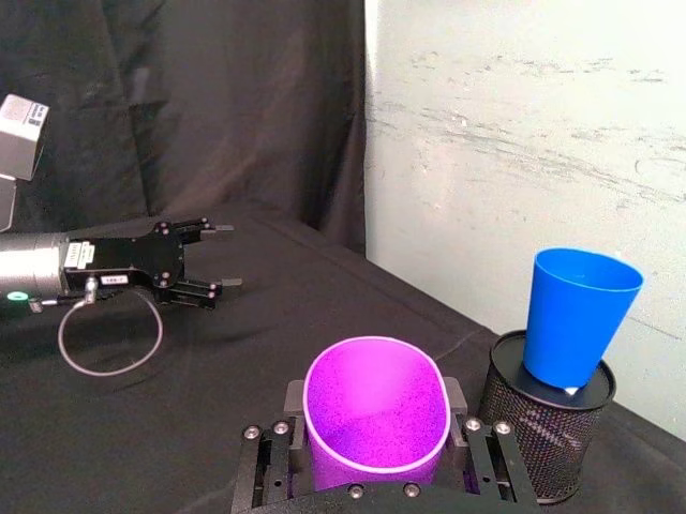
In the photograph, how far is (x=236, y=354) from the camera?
1.481 feet

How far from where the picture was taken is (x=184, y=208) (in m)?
0.85

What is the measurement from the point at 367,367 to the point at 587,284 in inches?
8.31

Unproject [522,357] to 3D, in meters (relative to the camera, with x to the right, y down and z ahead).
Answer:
(0.135, 0.075, 0.315)

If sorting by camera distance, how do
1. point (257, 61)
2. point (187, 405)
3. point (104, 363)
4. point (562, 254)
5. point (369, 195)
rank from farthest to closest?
point (369, 195), point (257, 61), point (104, 363), point (187, 405), point (562, 254)

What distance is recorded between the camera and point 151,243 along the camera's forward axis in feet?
1.32

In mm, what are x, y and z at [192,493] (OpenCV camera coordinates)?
(-111, 174, 309)

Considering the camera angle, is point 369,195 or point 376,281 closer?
point 376,281

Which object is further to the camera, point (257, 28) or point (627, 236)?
point (257, 28)

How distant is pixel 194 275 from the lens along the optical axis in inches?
23.78

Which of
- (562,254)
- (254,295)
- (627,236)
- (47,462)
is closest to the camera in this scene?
(562,254)

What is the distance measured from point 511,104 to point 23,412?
763mm

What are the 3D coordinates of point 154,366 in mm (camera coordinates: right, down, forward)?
(-192, 112, 430)

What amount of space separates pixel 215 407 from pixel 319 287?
23.8 cm

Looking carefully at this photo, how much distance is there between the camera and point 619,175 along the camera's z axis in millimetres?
592

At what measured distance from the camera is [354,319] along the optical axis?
520 mm

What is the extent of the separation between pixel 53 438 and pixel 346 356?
325mm

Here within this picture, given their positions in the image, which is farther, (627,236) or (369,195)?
(369,195)

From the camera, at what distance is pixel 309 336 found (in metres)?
0.49

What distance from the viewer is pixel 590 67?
0.59m

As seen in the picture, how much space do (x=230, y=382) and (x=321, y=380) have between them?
11.14 inches

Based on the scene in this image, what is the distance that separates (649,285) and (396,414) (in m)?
0.59

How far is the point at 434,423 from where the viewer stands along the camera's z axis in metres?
0.15
